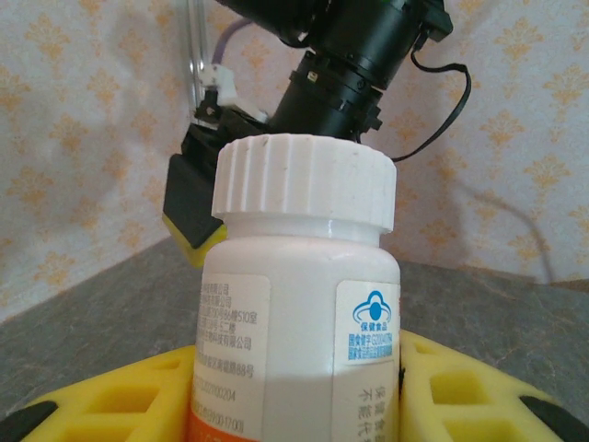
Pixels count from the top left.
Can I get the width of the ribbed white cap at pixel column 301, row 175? 1.5 centimeters
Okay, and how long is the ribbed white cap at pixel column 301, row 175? 3.8 centimeters
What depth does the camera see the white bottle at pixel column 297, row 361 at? 5.9 centimeters
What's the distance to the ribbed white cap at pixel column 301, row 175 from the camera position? 6.6 centimeters
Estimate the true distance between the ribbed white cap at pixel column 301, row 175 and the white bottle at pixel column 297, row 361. 3.2 centimeters
